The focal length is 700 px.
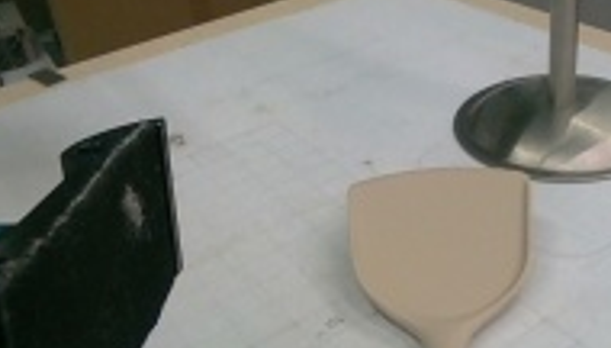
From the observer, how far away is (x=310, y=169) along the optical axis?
474 mm

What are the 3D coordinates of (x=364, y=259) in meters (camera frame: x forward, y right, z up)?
(0.356, 0.031, -0.043)

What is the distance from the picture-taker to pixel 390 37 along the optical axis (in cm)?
65.5

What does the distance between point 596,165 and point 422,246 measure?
140 millimetres

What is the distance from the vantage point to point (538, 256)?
0.36 metres

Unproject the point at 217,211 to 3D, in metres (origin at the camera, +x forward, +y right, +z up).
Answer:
(0.450, -0.054, -0.022)

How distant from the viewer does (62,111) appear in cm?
61.5

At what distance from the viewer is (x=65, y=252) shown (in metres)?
0.08

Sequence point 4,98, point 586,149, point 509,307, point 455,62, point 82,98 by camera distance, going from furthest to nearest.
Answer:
point 4,98 → point 82,98 → point 455,62 → point 586,149 → point 509,307

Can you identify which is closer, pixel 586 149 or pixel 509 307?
pixel 509 307

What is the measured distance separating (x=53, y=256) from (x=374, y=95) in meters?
0.49

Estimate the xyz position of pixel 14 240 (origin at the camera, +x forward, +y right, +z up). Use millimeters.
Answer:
(73, -28, -6)

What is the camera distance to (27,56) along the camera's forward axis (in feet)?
7.52

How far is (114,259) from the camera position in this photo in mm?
85

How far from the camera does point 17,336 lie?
0.225 feet

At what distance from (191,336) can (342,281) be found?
0.08 m

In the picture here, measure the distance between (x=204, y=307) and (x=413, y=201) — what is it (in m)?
0.12

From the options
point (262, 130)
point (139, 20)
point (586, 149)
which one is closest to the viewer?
point (586, 149)

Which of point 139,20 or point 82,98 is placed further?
point 139,20

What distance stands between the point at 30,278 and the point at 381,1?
0.71m

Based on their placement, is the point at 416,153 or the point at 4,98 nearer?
the point at 416,153

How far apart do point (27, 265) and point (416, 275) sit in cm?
29.0

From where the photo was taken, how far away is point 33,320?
7.1 centimetres
